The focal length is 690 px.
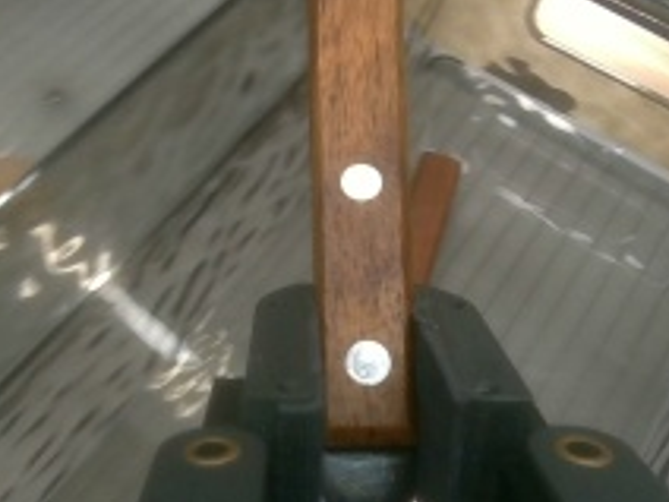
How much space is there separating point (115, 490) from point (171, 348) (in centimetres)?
5.0

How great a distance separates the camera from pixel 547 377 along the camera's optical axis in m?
0.244

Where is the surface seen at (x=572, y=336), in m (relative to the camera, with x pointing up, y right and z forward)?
(-0.032, 0.086, 0.253)

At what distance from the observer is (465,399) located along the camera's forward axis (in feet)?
0.245

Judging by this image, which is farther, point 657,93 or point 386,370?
point 657,93

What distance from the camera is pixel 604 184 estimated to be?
0.938 ft

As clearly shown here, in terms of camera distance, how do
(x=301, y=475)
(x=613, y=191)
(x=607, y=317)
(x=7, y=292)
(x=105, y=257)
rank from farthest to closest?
1. (x=613, y=191)
2. (x=607, y=317)
3. (x=105, y=257)
4. (x=7, y=292)
5. (x=301, y=475)

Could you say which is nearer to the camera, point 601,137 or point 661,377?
point 661,377

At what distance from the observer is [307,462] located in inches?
2.94

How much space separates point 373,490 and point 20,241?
0.454 ft

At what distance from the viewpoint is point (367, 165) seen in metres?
0.095

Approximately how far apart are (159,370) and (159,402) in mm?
11

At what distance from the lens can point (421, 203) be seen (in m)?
0.262

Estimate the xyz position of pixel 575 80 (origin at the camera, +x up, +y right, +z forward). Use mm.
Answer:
(67, 95, 282)

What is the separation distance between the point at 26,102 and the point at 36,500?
165 mm

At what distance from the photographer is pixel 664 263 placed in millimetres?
271

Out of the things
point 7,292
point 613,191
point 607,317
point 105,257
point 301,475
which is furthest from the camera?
point 613,191

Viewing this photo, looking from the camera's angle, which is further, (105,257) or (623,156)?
(623,156)

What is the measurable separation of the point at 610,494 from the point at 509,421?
1.3cm

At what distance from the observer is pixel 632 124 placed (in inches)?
11.08

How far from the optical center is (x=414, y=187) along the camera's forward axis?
26.7 centimetres

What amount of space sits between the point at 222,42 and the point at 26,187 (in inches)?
3.15

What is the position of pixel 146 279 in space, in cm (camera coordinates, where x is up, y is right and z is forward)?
(-1.0, -6.7, 24.2)
